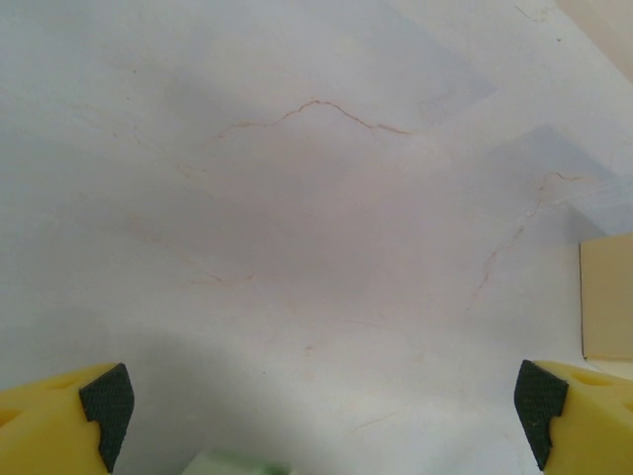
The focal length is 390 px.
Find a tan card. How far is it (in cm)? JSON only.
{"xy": [605, 297], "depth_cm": 30.5}
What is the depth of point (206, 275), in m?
0.16
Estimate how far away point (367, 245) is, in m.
0.21
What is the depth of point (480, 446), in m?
0.22
